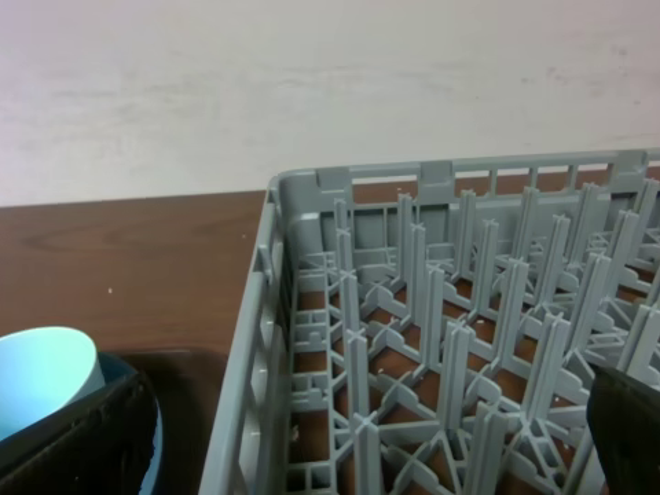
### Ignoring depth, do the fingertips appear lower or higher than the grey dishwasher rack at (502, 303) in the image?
Lower.

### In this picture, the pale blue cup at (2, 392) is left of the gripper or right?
Left.

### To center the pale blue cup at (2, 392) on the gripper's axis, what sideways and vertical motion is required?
Left 7.3 inches; down 3.6 inches.

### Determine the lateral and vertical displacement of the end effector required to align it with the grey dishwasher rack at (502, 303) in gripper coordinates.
Right 3.9 inches; down 3.8 inches.

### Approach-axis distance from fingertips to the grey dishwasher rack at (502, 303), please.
7.8 inches.

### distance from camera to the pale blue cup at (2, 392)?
9.0 inches.

